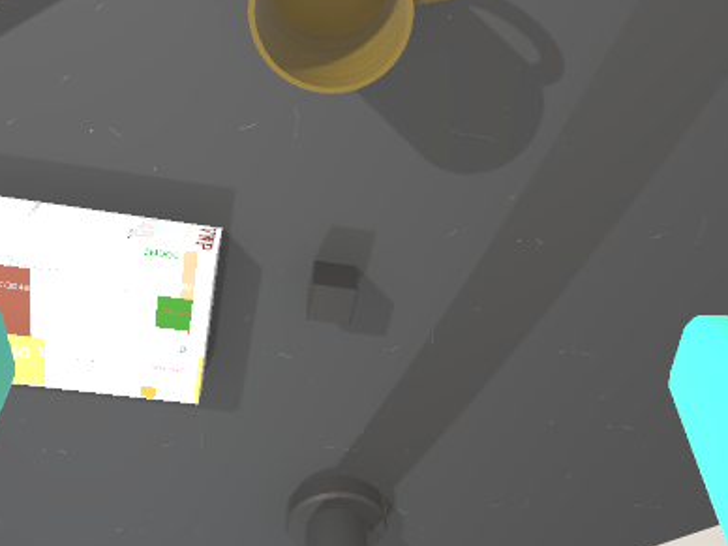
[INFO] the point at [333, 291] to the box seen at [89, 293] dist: 16.3 cm
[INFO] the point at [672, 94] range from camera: 46.9 cm
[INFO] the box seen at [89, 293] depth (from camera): 49.2 cm
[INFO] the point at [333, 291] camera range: 50.4 cm
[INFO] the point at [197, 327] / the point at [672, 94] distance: 34.9 cm
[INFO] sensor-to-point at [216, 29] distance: 42.8 cm
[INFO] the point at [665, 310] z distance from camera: 56.9 cm
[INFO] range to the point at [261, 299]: 54.2 cm
